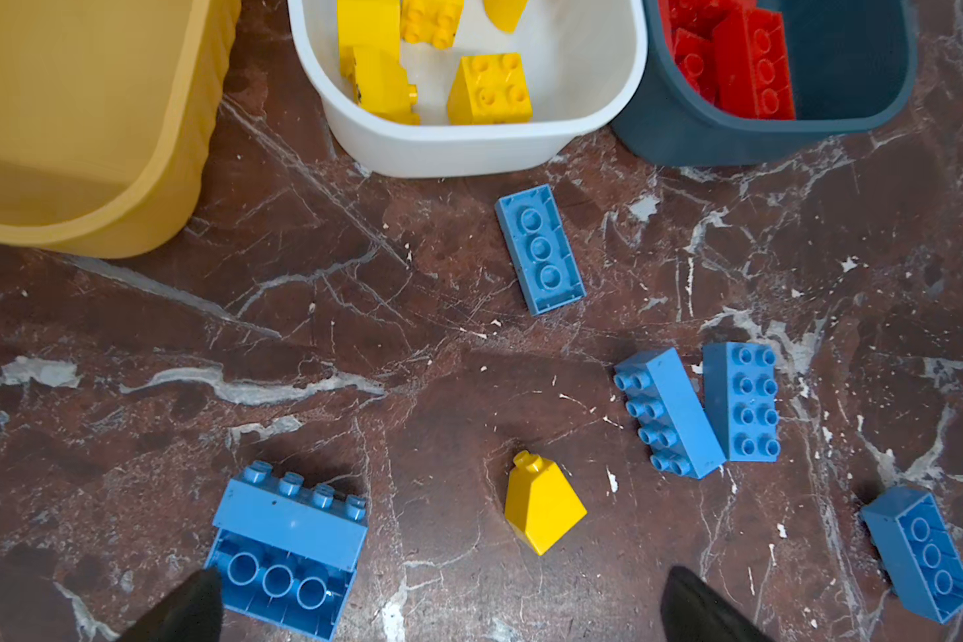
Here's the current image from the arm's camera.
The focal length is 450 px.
Prompt: Would the yellow tub @ 17,78 be on the left or right hand side of a person looking over the camera's shoulder?
Response: left

Prompt: The yellow tub @ 17,78 sits toward which compass direction, east or west, if this photo was taken with the camera level and looking north?
Response: west

